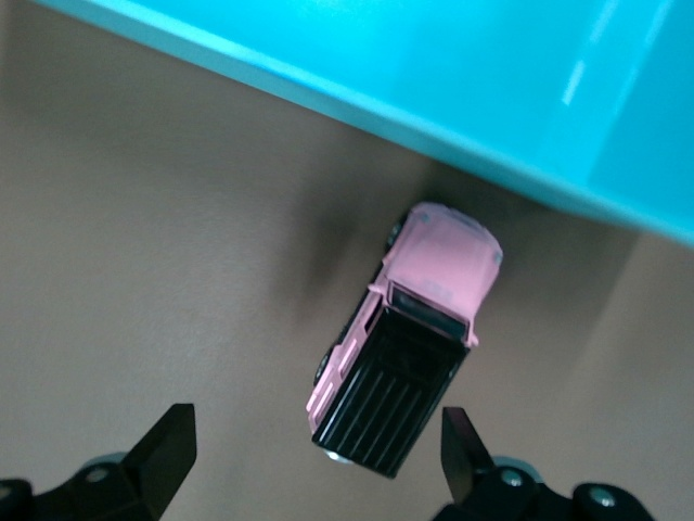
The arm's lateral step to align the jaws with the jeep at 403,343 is 3 cm right.
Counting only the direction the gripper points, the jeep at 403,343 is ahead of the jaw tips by 2 cm.
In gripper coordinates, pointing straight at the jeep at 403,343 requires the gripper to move up.
